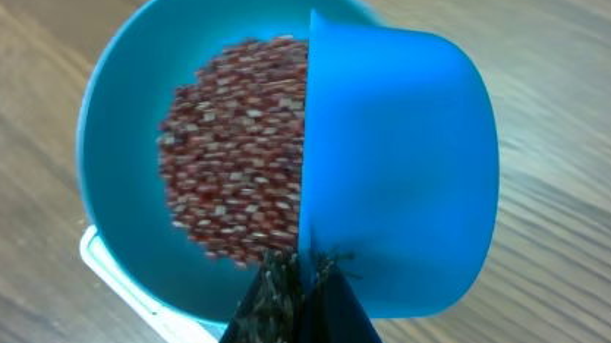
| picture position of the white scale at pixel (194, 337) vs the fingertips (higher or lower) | Lower. |
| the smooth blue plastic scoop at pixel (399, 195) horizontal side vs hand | Right. |
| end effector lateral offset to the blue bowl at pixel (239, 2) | Left by 4.0 cm. |
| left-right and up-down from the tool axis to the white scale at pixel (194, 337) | Left by 7.6 cm and down by 18.5 cm. |
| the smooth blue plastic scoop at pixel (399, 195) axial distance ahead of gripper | 1.3 cm. |
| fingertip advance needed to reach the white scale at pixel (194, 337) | 14.1 cm. |
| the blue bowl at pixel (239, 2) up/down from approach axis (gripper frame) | Up by 1.8 cm. |
